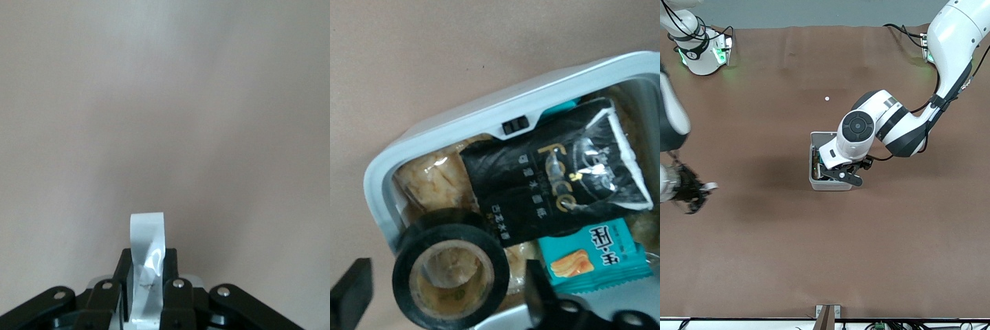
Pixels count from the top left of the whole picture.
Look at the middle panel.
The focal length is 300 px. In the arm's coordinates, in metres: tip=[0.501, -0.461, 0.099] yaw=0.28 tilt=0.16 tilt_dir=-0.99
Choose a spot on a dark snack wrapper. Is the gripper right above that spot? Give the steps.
Dark snack wrapper: at (559, 180)
Spot straight below the gripper: (448, 282)
Offset right in the picture: about 0.053 m
Offset up in the picture: about 0.061 m
Picture right, in the arm's axes = (cos(yaw), sin(yaw)) = (cos(0.28), sin(0.28)) = (0.961, 0.276)
Picture up, in the arm's axes = (-sin(yaw), cos(yaw)) = (-0.276, 0.961)
Move = offset right * picture right + offset up * picture up = 0.053 * (0.961, 0.276) + 0.061 * (-0.276, 0.961) = (0.034, 0.073) m
Target = tip + move = (0.501, -0.461) + (0.034, 0.073) = (0.535, -0.388) m
Length of the move = sqrt(0.034^2 + 0.073^2) = 0.081 m
Lined up (within 0.02 m)? 0.081 >= 0.02, so no
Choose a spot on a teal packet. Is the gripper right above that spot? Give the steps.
Teal packet: at (594, 259)
Spot straight below the gripper: (448, 282)
Offset right in the picture: about 0.080 m
Offset up in the picture: about 0.010 m
Picture right, in the arm's axes = (cos(yaw), sin(yaw)) = (cos(0.28), sin(0.28)) = (0.961, 0.276)
Picture up, in the arm's axes = (-sin(yaw), cos(yaw)) = (-0.276, 0.961)
Move = offset right * picture right + offset up * picture up = 0.080 * (0.961, 0.276) + 0.010 * (-0.276, 0.961) = (0.074, 0.032) m
Target = tip + move = (0.501, -0.461) + (0.074, 0.032) = (0.575, -0.429) m
Length of the move = sqrt(0.074^2 + 0.032^2) = 0.081 m
Lined up (within 0.02 m)? 0.081 >= 0.02, so no
